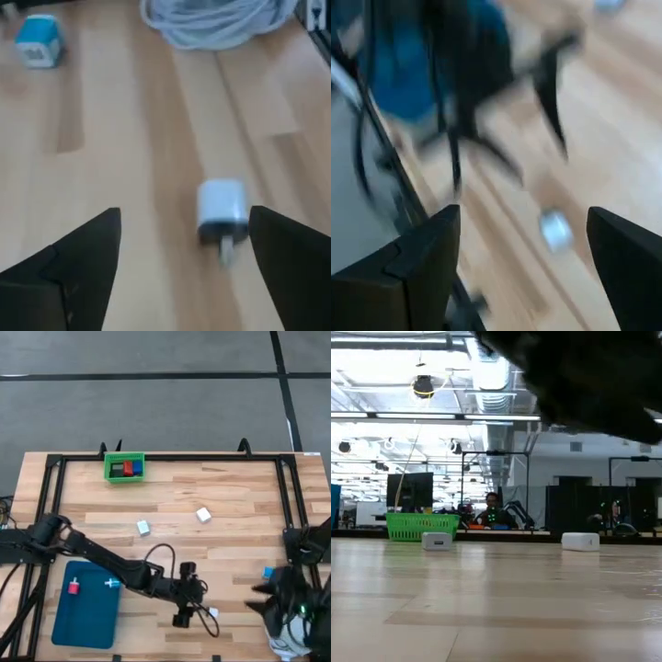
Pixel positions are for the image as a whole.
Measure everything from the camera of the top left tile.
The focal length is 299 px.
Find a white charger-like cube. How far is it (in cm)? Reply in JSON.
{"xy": [221, 206], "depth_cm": 17.9}
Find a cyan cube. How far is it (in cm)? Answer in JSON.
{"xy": [38, 41], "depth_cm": 27.1}
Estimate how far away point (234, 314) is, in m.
0.176
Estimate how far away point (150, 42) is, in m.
0.308
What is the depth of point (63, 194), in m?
0.221
